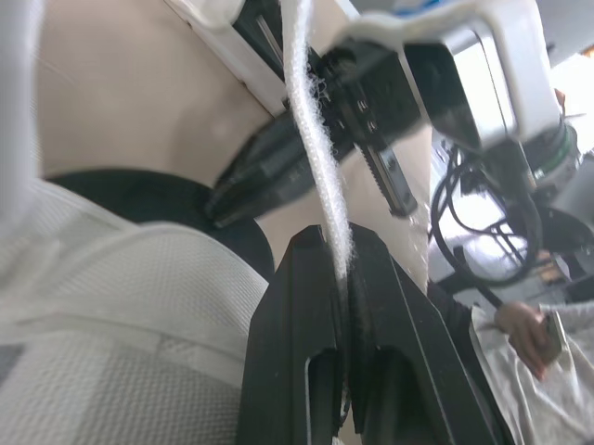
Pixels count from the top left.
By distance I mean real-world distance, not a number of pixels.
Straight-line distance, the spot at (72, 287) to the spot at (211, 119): 0.151 meters.
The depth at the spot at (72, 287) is 0.082 meters.
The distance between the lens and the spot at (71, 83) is 0.162 meters.
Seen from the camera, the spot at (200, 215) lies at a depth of 0.147 meters.
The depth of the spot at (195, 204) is 0.148 meters.
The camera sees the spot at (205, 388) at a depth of 0.071 meters.
